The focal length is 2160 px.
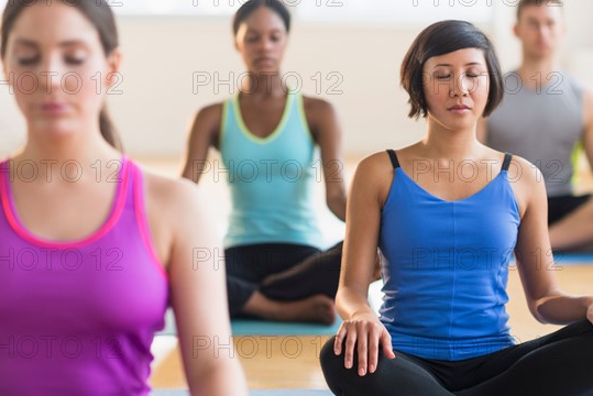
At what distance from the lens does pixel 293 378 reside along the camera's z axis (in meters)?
5.30

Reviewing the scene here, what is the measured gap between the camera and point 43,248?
8.44ft

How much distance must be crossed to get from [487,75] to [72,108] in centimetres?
180

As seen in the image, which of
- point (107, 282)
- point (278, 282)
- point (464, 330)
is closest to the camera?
point (107, 282)

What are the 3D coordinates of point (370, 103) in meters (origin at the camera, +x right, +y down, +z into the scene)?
(0.48, -0.62, 14.20)

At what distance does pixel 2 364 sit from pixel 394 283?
5.77 ft

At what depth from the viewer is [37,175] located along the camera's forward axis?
2674mm

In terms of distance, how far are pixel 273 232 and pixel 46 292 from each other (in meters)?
3.93

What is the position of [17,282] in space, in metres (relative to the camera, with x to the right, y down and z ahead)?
(-0.33, 0.10, 2.53)

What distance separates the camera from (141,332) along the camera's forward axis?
263 cm

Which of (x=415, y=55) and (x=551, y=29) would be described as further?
(x=551, y=29)

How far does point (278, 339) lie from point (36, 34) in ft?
11.3

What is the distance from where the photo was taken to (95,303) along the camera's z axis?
8.35 feet

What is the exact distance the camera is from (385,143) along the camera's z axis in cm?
1435

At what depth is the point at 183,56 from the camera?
46.2ft

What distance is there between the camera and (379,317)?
4273 mm

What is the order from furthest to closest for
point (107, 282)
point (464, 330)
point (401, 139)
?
point (401, 139) → point (464, 330) → point (107, 282)

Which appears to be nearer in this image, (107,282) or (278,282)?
(107,282)

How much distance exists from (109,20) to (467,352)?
1.66 m

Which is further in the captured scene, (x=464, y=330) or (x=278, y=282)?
(x=278, y=282)

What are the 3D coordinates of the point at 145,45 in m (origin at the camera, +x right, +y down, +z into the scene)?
(-0.98, -0.99, 14.04)

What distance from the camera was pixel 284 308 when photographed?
622cm

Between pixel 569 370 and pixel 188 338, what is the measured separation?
1.59m
